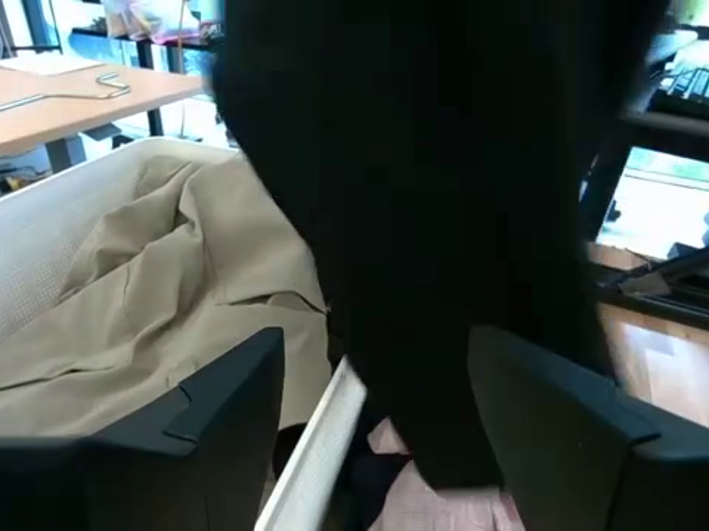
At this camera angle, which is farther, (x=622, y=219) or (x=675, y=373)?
(x=622, y=219)

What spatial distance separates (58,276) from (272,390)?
0.391 m

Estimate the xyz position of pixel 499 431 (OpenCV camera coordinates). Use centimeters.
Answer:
(2.7, 3.1, 9.0)

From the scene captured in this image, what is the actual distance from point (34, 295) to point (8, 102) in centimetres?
105.8

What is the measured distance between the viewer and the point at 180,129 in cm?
306.2

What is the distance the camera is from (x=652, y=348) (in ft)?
2.234

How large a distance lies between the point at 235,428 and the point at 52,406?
0.955 ft

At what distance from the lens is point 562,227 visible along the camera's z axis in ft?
0.401

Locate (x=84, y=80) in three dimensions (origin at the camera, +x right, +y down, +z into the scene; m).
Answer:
(-0.816, -0.561, 1.388)

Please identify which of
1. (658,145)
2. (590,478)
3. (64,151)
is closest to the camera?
(590,478)

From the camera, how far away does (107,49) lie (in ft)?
8.186

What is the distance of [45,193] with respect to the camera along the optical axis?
36.8 centimetres

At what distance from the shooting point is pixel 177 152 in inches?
18.46

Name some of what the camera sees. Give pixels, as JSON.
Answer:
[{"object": "beige garment", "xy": [144, 325]}]

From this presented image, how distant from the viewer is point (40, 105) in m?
1.130

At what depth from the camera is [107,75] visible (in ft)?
4.816

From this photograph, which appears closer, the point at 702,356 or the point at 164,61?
the point at 702,356
